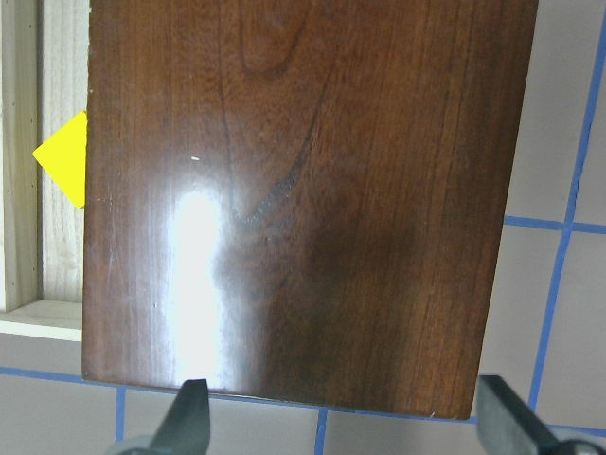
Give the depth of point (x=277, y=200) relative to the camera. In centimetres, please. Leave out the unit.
26.5
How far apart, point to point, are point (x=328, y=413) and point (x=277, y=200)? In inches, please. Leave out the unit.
13.1
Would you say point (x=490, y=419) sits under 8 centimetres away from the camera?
no
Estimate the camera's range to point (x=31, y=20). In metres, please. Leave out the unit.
0.335
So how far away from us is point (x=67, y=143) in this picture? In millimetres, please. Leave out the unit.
303
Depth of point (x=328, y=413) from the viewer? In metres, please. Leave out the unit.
0.503
